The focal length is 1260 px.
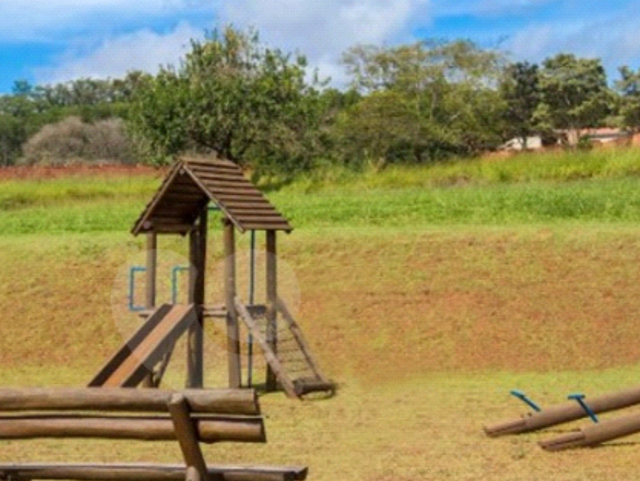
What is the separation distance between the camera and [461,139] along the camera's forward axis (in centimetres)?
7027

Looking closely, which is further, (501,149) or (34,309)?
(501,149)

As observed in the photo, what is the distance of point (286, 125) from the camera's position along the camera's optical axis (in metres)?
46.0

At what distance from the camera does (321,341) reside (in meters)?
21.6

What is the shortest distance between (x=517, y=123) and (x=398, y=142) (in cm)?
1583

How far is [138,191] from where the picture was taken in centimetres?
3988

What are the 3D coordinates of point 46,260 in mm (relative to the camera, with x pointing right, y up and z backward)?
(-5527, -393, -25246)

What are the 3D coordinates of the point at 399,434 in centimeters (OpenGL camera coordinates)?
(86, -208, -1362)

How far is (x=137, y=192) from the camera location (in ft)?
130

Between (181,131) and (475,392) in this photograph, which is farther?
(181,131)

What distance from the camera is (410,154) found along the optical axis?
65830 mm

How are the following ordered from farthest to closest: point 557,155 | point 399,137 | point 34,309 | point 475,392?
point 399,137 > point 557,155 > point 34,309 > point 475,392

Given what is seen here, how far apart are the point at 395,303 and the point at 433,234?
11.8 feet

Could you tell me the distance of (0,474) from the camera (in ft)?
25.8

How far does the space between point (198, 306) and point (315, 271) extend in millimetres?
7141

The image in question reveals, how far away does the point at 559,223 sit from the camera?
27.2 meters

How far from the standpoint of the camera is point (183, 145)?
4518cm

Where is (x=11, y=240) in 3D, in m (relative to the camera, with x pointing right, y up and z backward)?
(-6.93, 0.01, -27.99)

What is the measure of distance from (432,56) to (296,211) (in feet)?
154

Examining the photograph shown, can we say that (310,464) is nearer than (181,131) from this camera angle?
Yes

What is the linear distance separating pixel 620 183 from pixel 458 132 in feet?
119

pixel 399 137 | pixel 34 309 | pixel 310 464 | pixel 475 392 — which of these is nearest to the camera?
pixel 310 464

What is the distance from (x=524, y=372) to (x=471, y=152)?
51.5 metres
